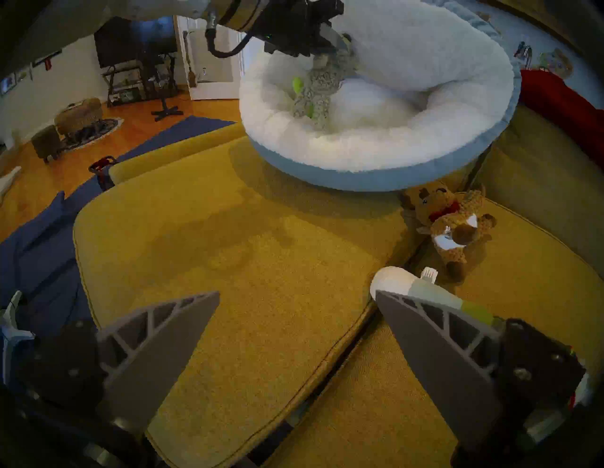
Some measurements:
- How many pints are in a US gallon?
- There are eight pints in a US gallon.
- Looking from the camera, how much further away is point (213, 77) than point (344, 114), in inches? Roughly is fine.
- 100 inches
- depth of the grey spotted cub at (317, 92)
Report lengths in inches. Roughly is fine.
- 13 inches
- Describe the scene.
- A yellow couch holds a white and blue plush bed, a brown stuffed animal and a white and green tube-shaped item. Another robot arm is holding a grey spotted soft toy over the bed. Behind the couch is a room with a wooden floor and a dark screen.
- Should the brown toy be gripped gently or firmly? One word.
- Gently
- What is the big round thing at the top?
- A fluffy pet bed
